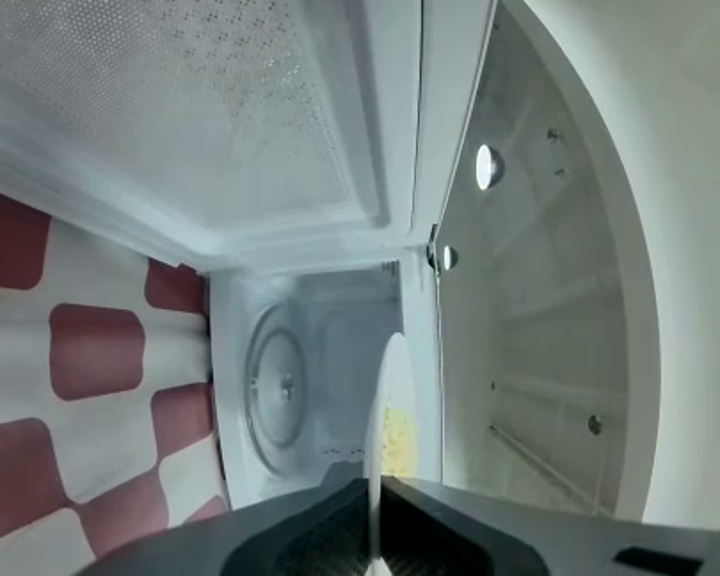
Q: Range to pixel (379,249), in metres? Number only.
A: 0.243
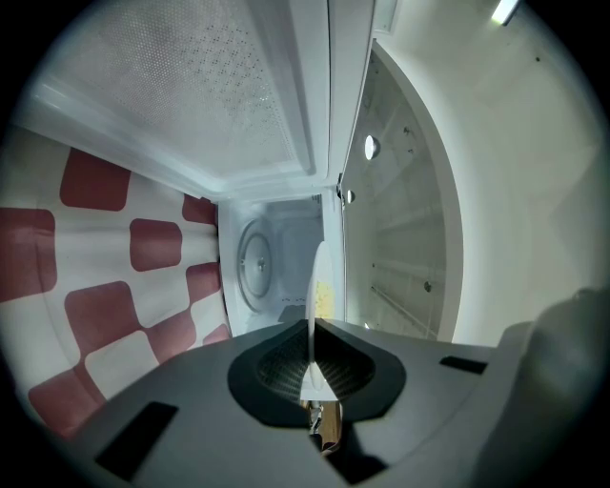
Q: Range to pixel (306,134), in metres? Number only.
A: 0.113
